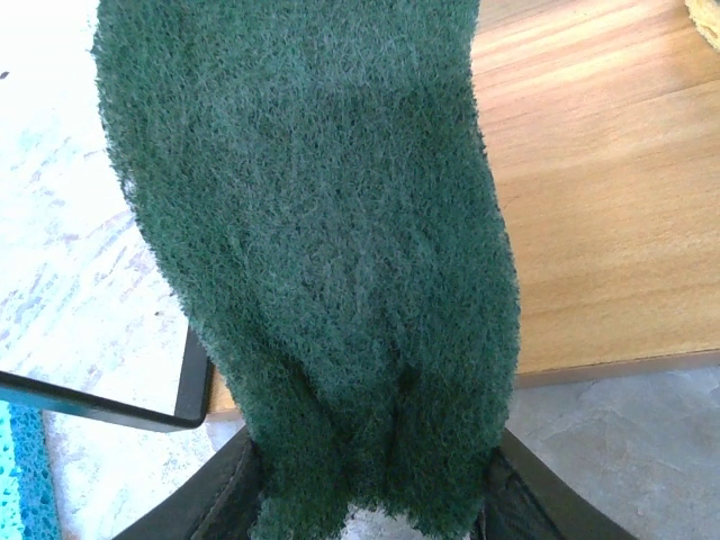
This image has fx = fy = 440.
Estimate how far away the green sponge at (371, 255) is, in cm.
7.4
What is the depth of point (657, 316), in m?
0.105
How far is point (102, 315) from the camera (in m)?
0.200
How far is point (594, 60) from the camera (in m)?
0.146
